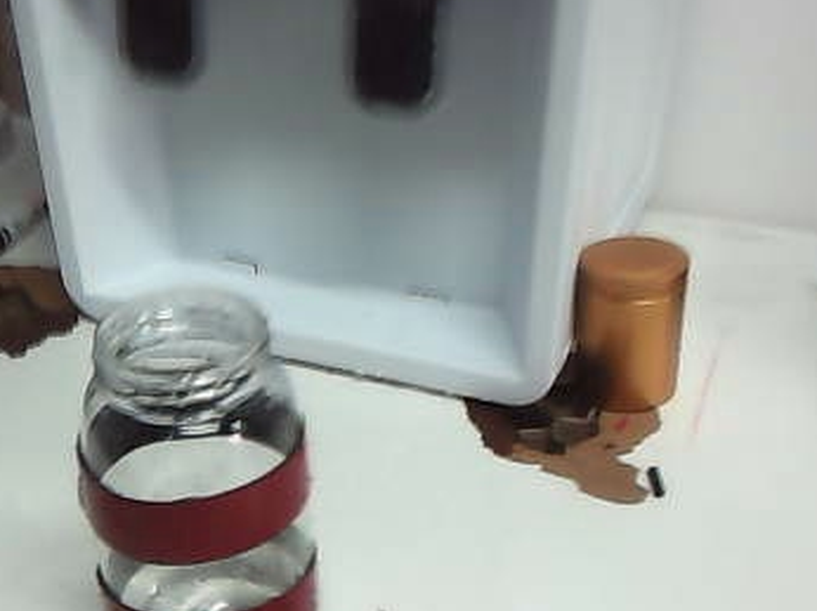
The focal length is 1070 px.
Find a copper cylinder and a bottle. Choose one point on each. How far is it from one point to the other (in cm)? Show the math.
Copper cylinder: pixel (631, 279), depth ≈ 44.9 cm
Bottle: pixel (190, 439), depth ≈ 27.8 cm
Gap in the image plane ≈ 16.7 cm
Depth gap = 44.9 - 27.8 = 17.1 cm
Distance = √(gap in the image plane² + depth gap²) = √(16.7² + 17.1²) = 23.9 cm
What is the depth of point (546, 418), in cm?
47.3
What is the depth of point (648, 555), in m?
0.398
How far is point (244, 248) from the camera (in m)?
0.545
